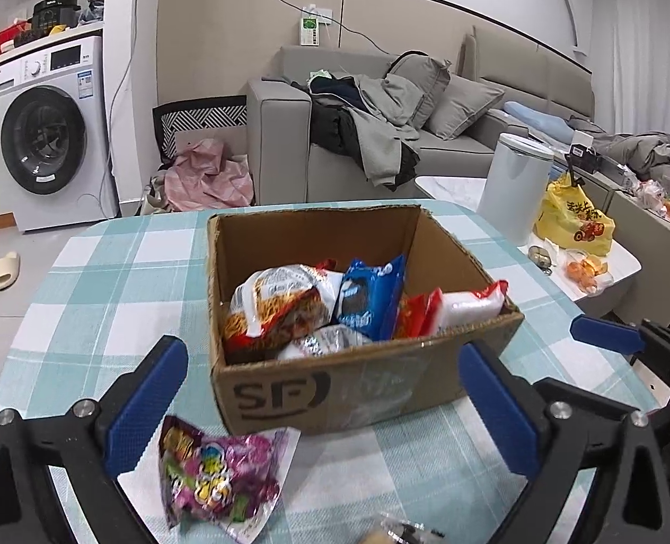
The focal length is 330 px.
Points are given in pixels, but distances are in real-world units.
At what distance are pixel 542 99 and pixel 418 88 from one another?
1609 millimetres

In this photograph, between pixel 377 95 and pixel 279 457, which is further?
pixel 377 95

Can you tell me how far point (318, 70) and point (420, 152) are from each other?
0.754m

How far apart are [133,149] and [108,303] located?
1173 mm

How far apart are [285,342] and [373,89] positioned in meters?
1.464

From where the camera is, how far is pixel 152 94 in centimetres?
133.3

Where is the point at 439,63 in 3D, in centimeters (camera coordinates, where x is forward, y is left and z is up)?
(129.3, -52.0, 100.0)

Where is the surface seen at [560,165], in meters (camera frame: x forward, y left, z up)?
(1.023, -0.903, 0.400)

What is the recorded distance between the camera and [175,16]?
1192mm

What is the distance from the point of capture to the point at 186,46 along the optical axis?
1.331 m

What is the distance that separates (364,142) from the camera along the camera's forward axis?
1165 millimetres

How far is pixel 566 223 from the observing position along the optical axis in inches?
25.92

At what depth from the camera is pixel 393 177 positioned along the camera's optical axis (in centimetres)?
121.3

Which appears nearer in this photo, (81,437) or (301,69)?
(81,437)

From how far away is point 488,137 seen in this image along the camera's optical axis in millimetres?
1532

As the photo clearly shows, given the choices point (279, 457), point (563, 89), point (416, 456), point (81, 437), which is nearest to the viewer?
point (81, 437)

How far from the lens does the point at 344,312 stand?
231 mm
